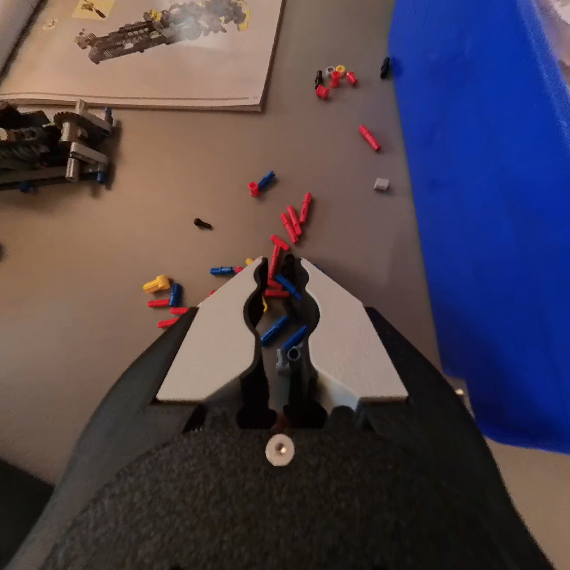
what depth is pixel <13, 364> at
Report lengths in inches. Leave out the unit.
6.4
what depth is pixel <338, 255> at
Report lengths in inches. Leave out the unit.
6.4
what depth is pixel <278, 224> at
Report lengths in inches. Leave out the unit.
6.7
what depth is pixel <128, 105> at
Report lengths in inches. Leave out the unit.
8.2
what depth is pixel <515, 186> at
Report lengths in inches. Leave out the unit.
2.9
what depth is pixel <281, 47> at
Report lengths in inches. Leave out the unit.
8.4
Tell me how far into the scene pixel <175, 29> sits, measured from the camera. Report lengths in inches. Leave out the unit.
9.0
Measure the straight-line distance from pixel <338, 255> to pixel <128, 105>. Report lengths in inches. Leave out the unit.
8.9
